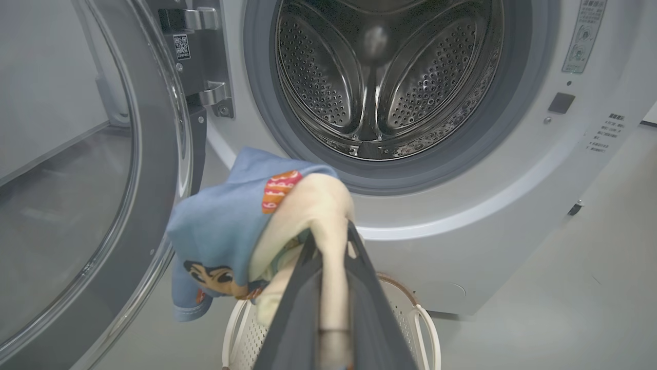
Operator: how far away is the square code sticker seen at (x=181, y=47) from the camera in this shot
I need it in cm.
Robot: Somewhere near 22.9 centimetres.
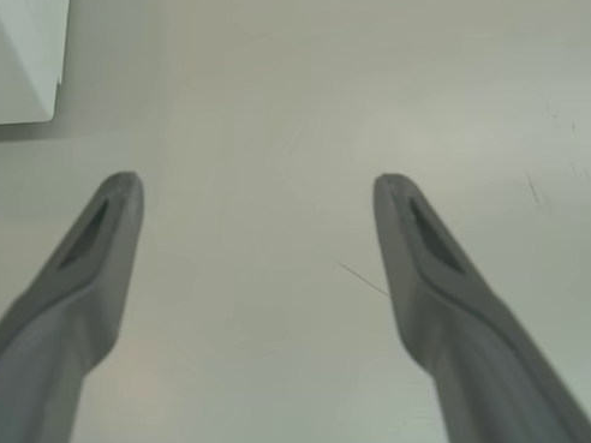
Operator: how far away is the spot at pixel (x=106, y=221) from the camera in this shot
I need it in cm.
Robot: Somewhere near 9.3 centimetres.
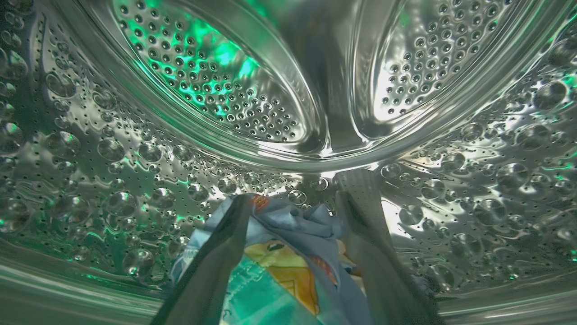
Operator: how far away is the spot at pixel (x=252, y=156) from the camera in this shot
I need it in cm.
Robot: Somewhere near 32.8 centimetres.
